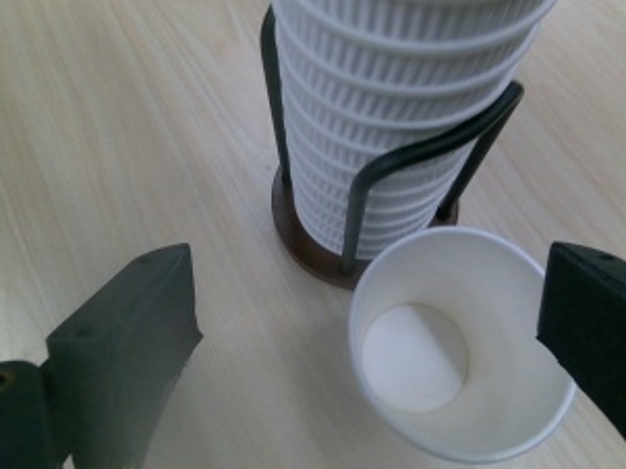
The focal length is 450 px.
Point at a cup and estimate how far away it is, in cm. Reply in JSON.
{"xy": [469, 389], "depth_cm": 23.3}
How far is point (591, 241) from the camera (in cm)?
26.4
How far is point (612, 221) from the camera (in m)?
0.27
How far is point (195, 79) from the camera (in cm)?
30.1
